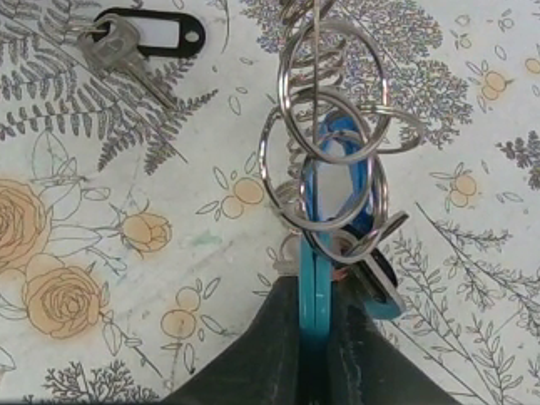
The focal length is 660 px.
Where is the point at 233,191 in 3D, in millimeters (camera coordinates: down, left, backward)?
(-4, 15, -269)

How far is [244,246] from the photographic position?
0.854 feet

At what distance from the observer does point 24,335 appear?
0.785ft

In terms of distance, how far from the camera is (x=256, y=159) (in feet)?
0.907

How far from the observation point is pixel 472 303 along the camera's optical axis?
26.0cm

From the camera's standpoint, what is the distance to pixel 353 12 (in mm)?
313

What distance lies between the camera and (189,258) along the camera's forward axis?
0.256m

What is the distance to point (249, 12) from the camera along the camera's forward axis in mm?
306

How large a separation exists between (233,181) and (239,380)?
0.187 metres

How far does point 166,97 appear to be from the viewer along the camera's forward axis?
0.922 ft

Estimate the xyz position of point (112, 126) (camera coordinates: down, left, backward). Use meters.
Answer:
(-0.031, 0.064, -0.276)

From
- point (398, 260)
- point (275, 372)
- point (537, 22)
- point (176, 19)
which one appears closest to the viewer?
point (275, 372)

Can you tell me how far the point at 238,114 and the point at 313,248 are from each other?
0.173m

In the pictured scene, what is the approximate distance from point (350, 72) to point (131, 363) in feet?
0.518

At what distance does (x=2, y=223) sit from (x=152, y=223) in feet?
0.183

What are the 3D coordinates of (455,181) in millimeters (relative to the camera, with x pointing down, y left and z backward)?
(-9, -81, -282)

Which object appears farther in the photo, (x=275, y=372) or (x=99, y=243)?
(x=99, y=243)

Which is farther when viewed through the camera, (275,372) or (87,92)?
(87,92)

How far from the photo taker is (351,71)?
30.0 cm

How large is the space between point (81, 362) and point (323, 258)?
5.84 inches

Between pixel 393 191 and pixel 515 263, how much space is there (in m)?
0.060

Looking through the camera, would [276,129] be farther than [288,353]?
Yes

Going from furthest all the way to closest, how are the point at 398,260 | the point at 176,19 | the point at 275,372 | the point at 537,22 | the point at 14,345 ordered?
the point at 537,22
the point at 176,19
the point at 398,260
the point at 14,345
the point at 275,372
